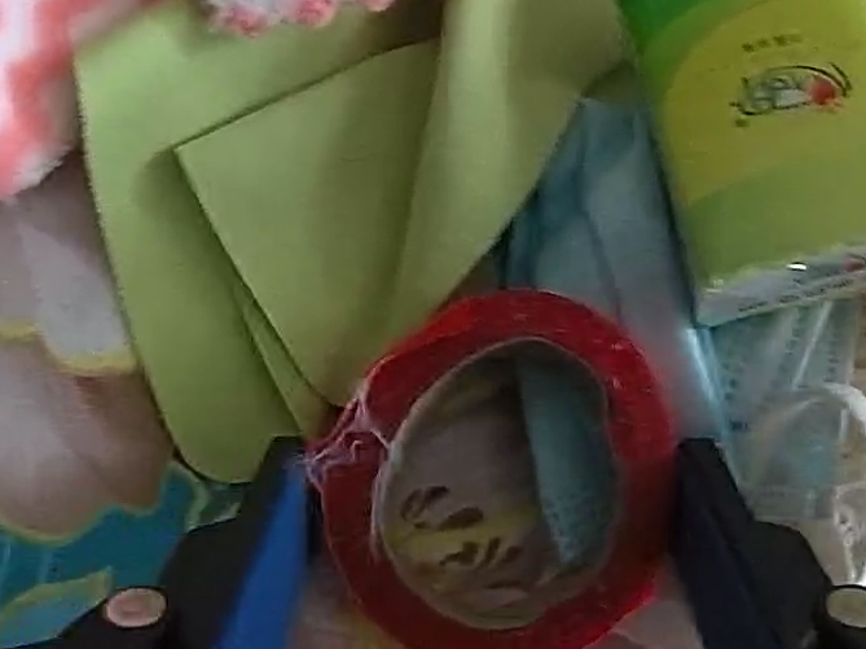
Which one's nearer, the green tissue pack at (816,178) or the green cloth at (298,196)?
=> The green tissue pack.
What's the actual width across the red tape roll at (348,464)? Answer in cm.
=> 5.5 centimetres.
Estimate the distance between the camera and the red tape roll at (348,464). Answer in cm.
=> 11.2 centimetres.
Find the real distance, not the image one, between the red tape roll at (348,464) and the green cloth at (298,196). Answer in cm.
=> 4.7 centimetres.
